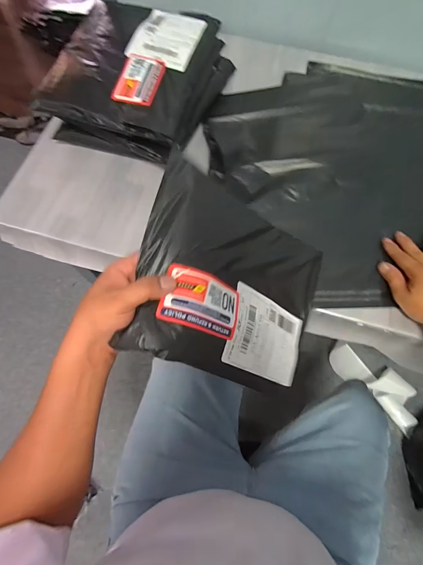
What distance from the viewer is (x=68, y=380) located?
30.8 cm

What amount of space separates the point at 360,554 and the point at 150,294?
20.63 inches

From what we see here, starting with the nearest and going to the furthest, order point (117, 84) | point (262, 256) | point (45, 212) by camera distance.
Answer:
point (262, 256), point (117, 84), point (45, 212)

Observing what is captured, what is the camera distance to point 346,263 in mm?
496

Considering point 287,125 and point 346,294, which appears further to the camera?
point 287,125

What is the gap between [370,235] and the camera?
510 mm

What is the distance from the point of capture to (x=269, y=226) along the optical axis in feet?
1.44

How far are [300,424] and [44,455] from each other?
474 millimetres

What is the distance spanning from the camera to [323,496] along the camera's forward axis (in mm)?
499

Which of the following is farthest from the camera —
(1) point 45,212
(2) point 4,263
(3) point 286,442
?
(2) point 4,263

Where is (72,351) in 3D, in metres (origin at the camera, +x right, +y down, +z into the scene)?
(-0.140, 0.070, 0.300)

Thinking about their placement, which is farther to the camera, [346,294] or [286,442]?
[286,442]

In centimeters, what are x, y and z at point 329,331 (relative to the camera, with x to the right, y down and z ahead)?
(20.5, 8.4, 51.3)

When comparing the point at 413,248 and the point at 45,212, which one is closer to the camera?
the point at 413,248

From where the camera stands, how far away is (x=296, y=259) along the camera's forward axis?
45.6 centimetres

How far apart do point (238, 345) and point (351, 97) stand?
0.57 metres

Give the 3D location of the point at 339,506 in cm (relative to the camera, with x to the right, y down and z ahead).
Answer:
(21.0, 36.5, 48.5)

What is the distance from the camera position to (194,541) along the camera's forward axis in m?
0.29

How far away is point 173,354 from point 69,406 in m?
0.13

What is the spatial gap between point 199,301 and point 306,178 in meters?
0.36

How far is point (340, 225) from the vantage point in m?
0.51

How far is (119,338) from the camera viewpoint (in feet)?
0.96

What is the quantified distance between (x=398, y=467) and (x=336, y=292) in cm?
83.6
